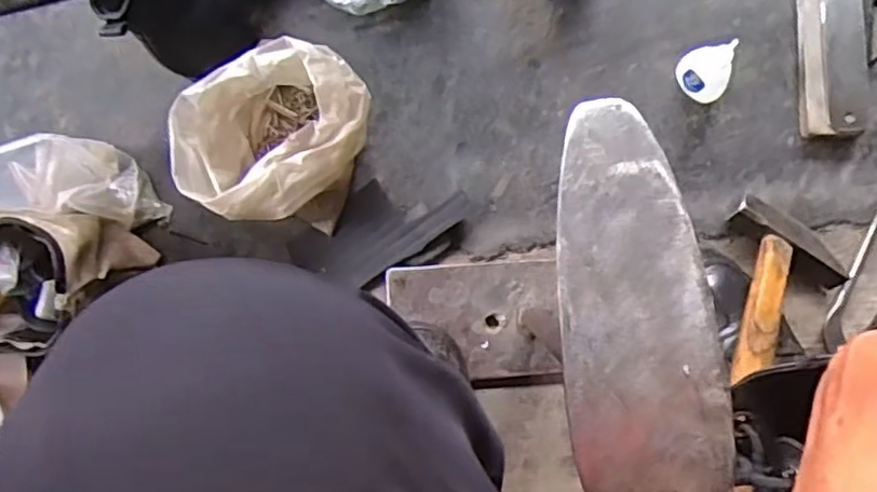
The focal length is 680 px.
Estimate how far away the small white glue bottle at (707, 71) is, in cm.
54.9
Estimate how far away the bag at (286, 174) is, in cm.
54.7
